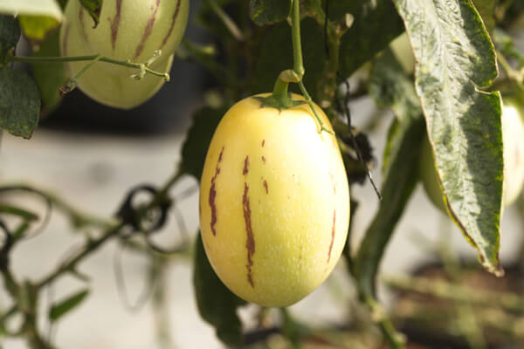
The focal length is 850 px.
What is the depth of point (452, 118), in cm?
40.2
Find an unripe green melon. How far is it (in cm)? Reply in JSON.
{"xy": [272, 201], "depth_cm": 41.0}
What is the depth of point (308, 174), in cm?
41.3
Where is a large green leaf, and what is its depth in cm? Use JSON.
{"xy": [395, 161], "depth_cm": 51.8}
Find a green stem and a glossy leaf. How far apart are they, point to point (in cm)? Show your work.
Green stem: at (86, 59), depth ≈ 42.1 cm
Glossy leaf: at (216, 300), depth ≈ 56.0 cm
Gap across the image ≈ 15.2 cm
Depth gap = 56.0 - 42.1 = 13.9 cm
Distance = sqrt(gap across the image^2 + depth gap^2) = sqrt(15.2^2 + 13.9^2) = 20.6 cm
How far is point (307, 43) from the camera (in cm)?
49.1
